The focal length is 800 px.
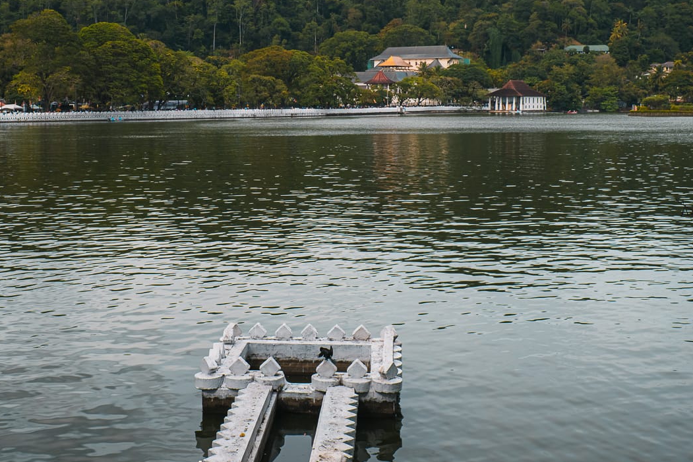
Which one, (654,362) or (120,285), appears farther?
(120,285)

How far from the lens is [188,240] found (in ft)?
81.0

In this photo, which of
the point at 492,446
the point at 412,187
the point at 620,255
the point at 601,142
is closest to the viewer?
the point at 492,446

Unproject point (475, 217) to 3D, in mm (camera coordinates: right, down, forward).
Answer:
(4715, -517, 29590)

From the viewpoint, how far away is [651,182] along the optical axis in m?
40.5

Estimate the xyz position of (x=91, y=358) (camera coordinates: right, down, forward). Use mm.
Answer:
(-4398, 2209, 13708)

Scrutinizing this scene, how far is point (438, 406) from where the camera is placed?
1196 cm

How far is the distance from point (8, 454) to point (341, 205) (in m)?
23.2

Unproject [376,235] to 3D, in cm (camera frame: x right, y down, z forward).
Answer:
(95, 14, 2579)

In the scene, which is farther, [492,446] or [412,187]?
[412,187]

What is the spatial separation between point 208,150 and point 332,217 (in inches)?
1318

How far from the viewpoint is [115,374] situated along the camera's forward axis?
13.0 metres

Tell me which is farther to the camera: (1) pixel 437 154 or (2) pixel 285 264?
(1) pixel 437 154

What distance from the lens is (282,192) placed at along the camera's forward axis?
36430mm

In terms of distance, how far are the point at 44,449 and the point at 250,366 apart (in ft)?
12.2

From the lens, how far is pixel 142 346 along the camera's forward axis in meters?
14.4

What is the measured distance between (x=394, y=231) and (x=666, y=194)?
629 inches

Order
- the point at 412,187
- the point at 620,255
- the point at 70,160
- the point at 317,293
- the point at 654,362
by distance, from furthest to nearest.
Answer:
the point at 70,160, the point at 412,187, the point at 620,255, the point at 317,293, the point at 654,362

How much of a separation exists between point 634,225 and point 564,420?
59.6 feet

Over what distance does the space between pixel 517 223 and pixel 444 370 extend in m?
15.5

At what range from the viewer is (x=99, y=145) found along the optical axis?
67.0 metres

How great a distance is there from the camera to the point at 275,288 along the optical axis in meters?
18.7

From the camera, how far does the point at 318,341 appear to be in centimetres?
1316
